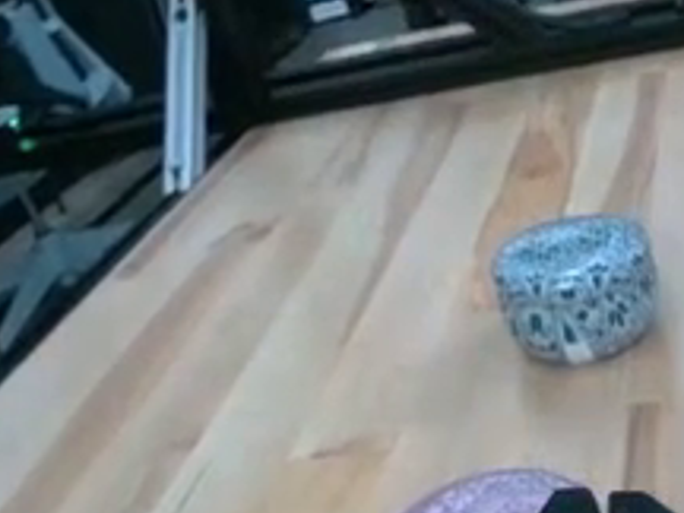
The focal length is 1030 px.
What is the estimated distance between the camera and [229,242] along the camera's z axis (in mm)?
611

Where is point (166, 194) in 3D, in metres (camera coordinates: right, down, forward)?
(-0.112, -0.039, 0.723)

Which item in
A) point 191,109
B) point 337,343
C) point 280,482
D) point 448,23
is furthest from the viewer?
point 448,23

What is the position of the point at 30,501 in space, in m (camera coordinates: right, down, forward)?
(-0.120, 0.097, 0.424)

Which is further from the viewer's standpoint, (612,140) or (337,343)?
(612,140)

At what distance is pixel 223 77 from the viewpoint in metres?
0.793

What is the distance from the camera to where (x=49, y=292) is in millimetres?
2661

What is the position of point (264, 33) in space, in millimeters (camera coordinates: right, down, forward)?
(-51, -160, 794)

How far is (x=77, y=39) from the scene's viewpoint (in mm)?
2830

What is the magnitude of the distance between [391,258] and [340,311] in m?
0.051

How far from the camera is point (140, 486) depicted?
1.343 ft

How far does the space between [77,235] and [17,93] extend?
2.071 metres

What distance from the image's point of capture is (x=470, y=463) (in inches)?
13.86

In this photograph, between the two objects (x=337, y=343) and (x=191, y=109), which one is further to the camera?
(x=191, y=109)

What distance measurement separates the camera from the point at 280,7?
803 mm

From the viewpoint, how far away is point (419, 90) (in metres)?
0.758

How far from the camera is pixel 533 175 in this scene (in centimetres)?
56.2

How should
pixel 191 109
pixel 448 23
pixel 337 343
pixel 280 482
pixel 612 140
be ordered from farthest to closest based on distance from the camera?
pixel 448 23 → pixel 191 109 → pixel 612 140 → pixel 337 343 → pixel 280 482

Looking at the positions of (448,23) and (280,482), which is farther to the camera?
(448,23)

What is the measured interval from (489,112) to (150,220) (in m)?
0.226

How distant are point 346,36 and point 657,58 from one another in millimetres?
261

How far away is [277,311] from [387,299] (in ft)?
0.192

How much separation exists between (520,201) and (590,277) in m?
0.177
